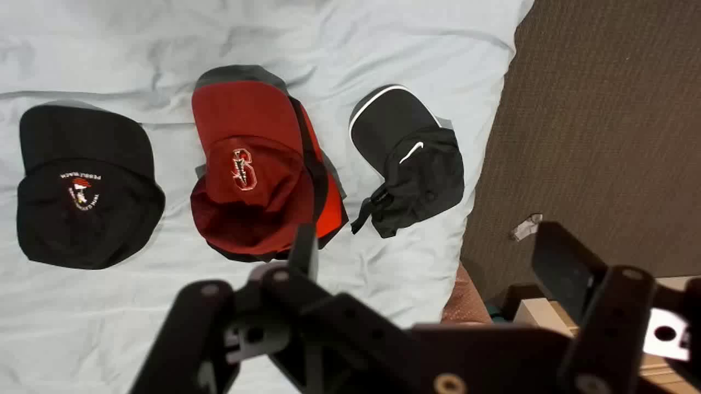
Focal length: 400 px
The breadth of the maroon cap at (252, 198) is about 13.6 cm.
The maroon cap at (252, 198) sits 54.4 cm from the camera.
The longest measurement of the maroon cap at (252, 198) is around 22.9 cm.
